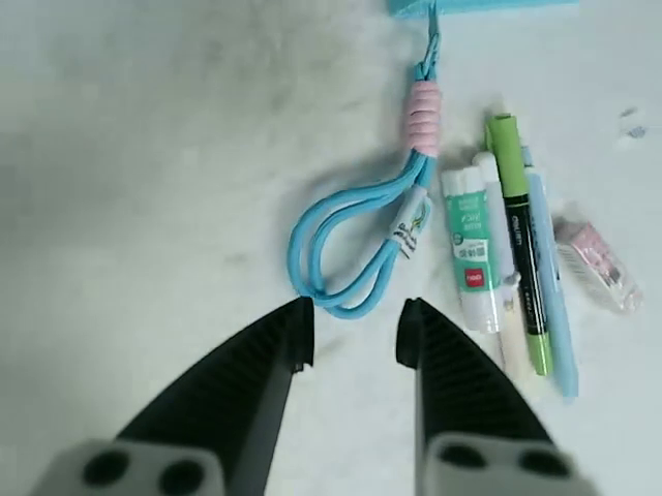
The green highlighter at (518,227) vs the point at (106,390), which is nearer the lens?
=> The point at (106,390).
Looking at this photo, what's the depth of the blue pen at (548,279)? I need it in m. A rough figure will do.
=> 0.25 m.
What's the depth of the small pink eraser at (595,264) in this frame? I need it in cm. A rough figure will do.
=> 26 cm.
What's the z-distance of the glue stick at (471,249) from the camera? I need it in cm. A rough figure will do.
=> 23 cm.
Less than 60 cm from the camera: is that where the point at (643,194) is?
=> Yes.
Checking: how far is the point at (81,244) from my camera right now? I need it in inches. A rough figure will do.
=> 7 in.
